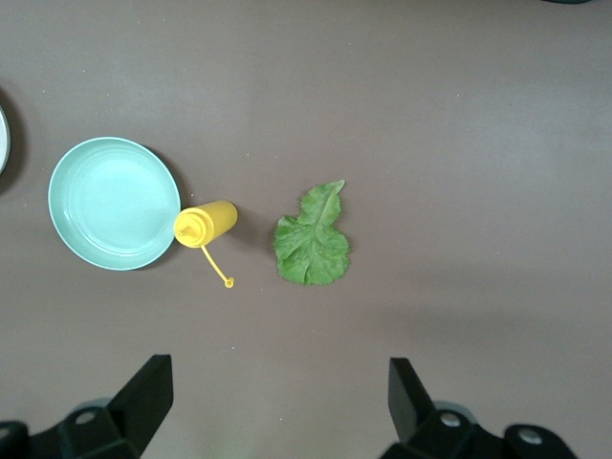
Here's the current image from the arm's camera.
- What is the distance between the camera and the yellow squeeze bottle at [207, 223]? A rough figure will do. Write numbers in words.
- seventeen inches
- Tell me the distance from the viewpoint to the mint-green plate at [114, 203]. A rough figure will do. Write numbers in words.
- twenty-two inches
- From this vantage point, how far off is the green lettuce leaf at [312, 245]? A rough figure will do. Write numbers in words.
- twenty-two inches
- How far into the scene is the spot at pixel [187, 434], counting from the camera? A rough figure will do. Write numbers in words.
- twenty-five inches
- Depth estimate for the spot at pixel [306, 143], please. A rough figure will do. Write numbers in words.
- twenty-one inches
- Of the spot at pixel [577, 393] and the spot at pixel [354, 45], is the latter farther from the camera?
- no
- What is the distance between the camera and the spot at pixel [400, 309]? A rough figure will do. Write numbers in words.
- twenty-three inches
